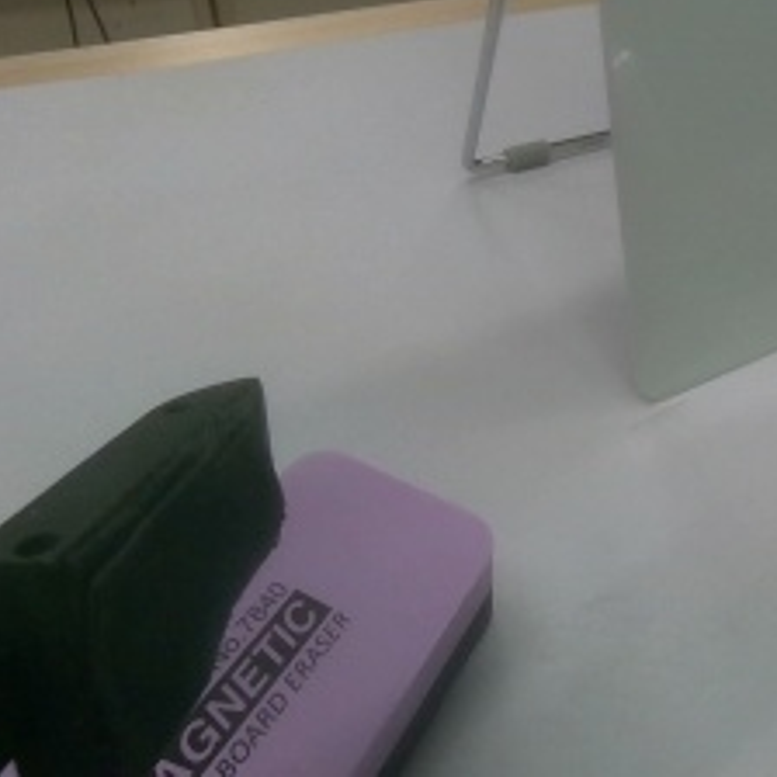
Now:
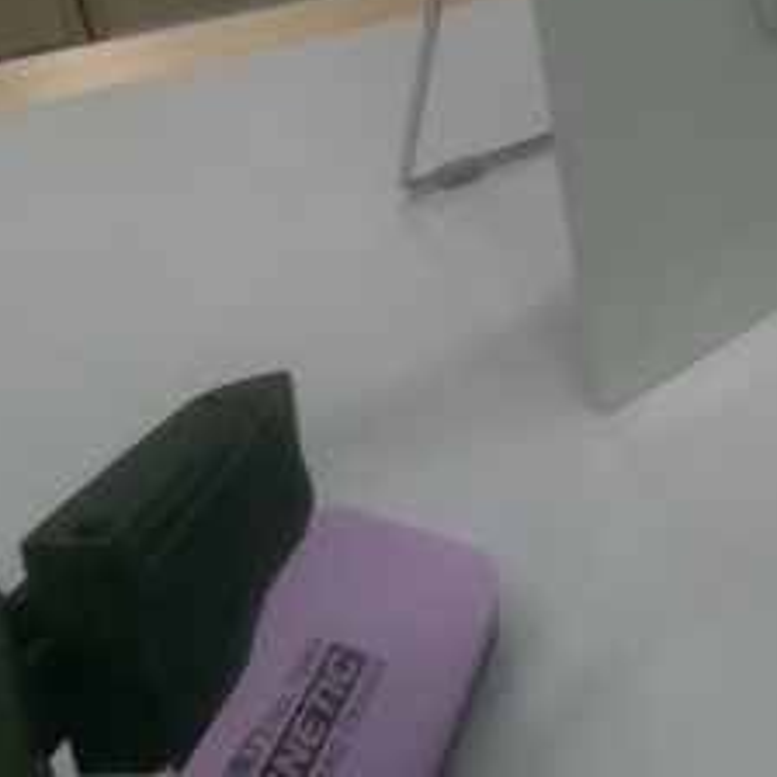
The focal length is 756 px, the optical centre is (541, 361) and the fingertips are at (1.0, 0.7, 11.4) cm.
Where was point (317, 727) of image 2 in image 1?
[260, 676]
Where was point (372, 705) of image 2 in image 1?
[325, 662]
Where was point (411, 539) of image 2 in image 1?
[404, 494]
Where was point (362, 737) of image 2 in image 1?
[307, 693]
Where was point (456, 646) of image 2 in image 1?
[429, 608]
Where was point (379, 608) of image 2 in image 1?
[358, 561]
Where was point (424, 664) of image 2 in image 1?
[391, 624]
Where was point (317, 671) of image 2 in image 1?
[273, 617]
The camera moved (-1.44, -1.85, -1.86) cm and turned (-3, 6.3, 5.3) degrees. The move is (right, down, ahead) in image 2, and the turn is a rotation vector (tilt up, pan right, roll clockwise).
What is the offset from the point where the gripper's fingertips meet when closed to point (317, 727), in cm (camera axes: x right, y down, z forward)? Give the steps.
Same point in image 1: (260, 676)
Lens distortion: small
Without the rotation = (260, 676) rotated by (3, -6.3, -5.3) degrees = (198, 673)
Parallax in x = 198 − 317 = -119 px
Pixels from centre = 198 − 541 = -343 px
Depth = (focal length × move right − pixels from centre × move ahead) ÷ parallax = (756 × (-1.44) − (-343) × (-1.86)) ÷ (-119) = (-1088.64 − 637.98) ÷ (-119) = -1726.62 ÷ (-119) = 14.5 cm
Right of the camera = (x − centre x) × depth ÷ focal length = (317 − 541) × 14.5 ÷ 756 = -4.3 cm
Down from the camera = (y − centre y) × depth ÷ focal length = (727 − 361) × 14.5 ÷ 756 = 7.0 cm
From the fingertips = (right, down, depth) − fingertips = (-4.3, 7.0, 14.5) − (1.0, 0.7, 11.4) = (-5.3, 6.3, 3.1) cm
Is that point where the fingertips would close? no
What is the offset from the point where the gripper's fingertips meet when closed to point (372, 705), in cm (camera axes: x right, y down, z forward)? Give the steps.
Same point in image 1: (325, 662)
Lens distortion: small
Without the rotation = (325, 662) rotated by (3, -6.3, -5.3) degrees = (265, 650)
Parallax in x = 265 − 372 = -107 px
Pixels from centre = 265 − 541 = -276 px
Depth = (focal length × move right − pixels from centre × move ahead) ÷ parallax = (756 × (-1.44) − (-276) × (-1.86)) ÷ (-107) = (-1088.64 − 513.36) ÷ (-107) = -1602 ÷ (-107) = 15.0 cm
Right of the camera = (x − centre x) × depth ÷ focal length = (372 − 541) × 15.0 ÷ 756 = -3.4 cm
Down from the camera = (y − centre y) × depth ÷ focal length = (705 − 361) × 15.0 ÷ 756 = 6.8 cm
From the fingertips = (right, down, depth) − fingertips = (-3.4, 6.8, 15.0) − (1.0, 0.7, 11.4) = (-4.4, 6.1, 3.6) cm
Is that point where the fingertips would close? no
